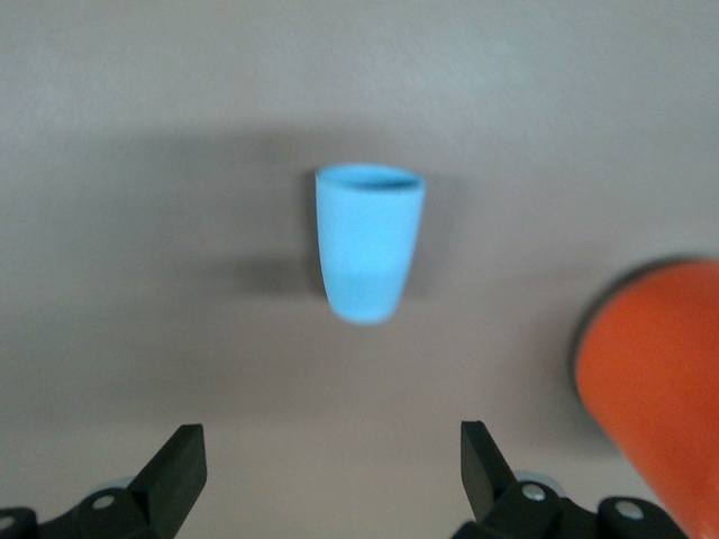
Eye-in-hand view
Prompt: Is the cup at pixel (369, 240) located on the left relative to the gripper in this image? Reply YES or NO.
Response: NO

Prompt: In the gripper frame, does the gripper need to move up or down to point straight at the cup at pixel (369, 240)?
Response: up

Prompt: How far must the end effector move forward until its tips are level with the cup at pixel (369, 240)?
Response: around 13.9 cm

